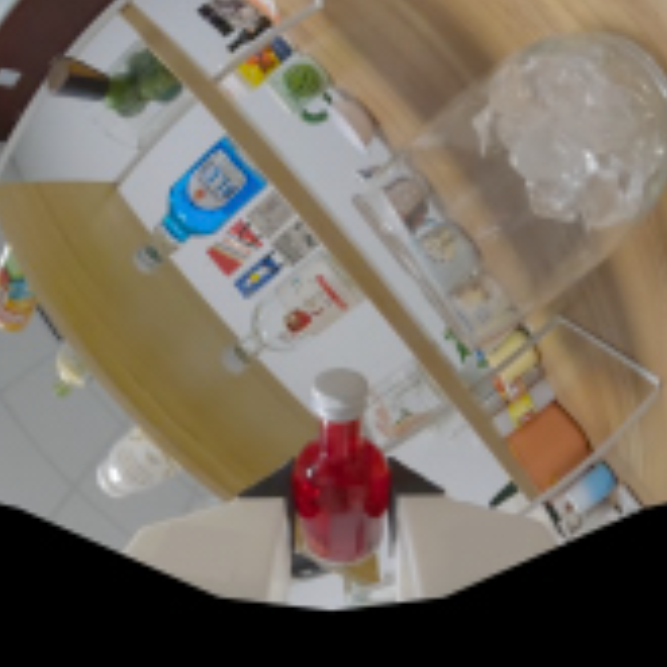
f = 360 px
Ranking point (x=450, y=183) and point (x=325, y=503) by depth, the farther comes out as point (x=325, y=503).
Of point (x=200, y=402) and point (x=414, y=252), the one sitting further away is point (x=200, y=402).
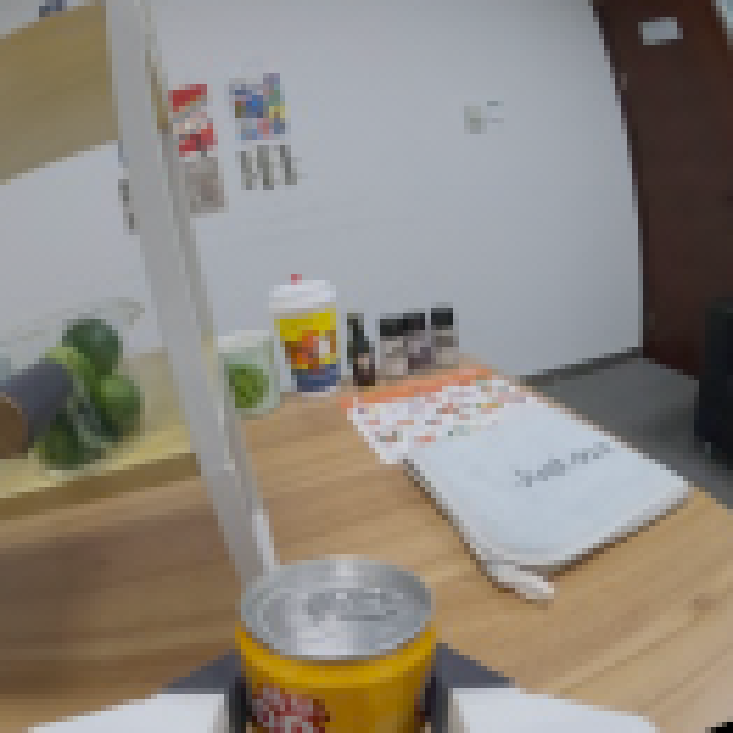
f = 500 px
Ranking point (x=439, y=551) and point (x=198, y=618) by depth, the farther comes out as point (x=439, y=551).
Of point (x=433, y=153) and point (x=226, y=495), the one sitting further away is point (x=433, y=153).
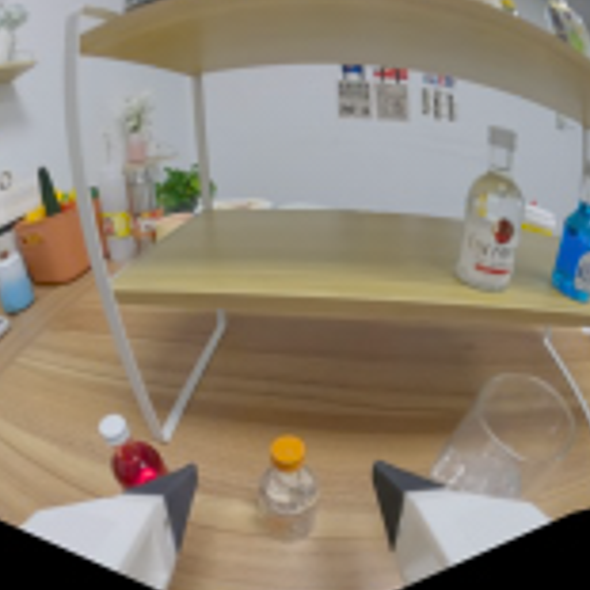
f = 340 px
Ranking point (x=249, y=108) and point (x=260, y=553) by depth, the farther comes out as point (x=249, y=108).
Of point (x=230, y=443) and point (x=112, y=104), the one sitting further away is point (x=112, y=104).
